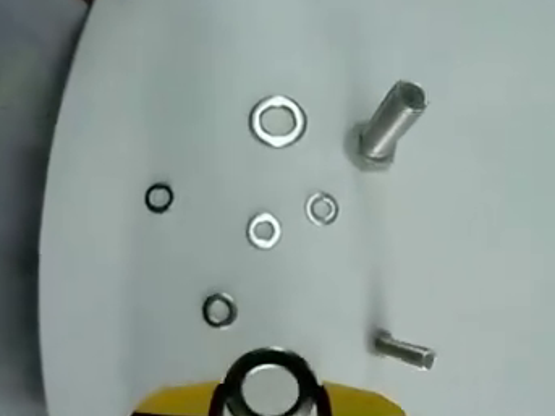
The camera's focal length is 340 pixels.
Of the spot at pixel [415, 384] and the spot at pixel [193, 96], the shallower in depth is the spot at pixel [415, 384].
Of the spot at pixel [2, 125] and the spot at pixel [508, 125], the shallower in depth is the spot at pixel [2, 125].
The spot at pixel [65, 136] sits 20.5 cm from the camera.
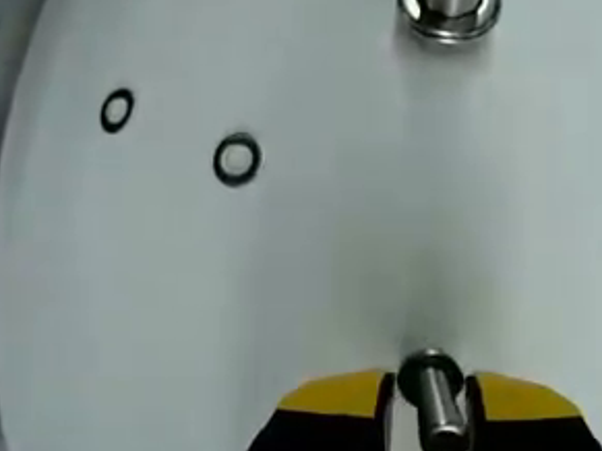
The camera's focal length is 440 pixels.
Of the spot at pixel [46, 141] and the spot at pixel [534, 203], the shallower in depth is the spot at pixel [534, 203].
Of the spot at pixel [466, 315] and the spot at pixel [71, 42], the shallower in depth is the spot at pixel [466, 315].
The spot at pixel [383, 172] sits 14.0 cm from the camera.
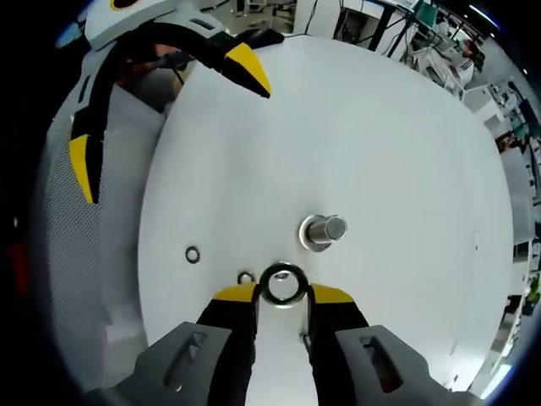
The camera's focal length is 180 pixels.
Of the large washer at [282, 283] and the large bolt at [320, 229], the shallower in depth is the large bolt.
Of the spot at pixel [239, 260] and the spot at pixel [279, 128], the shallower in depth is the spot at pixel [239, 260].
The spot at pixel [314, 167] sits 19.9 cm from the camera.
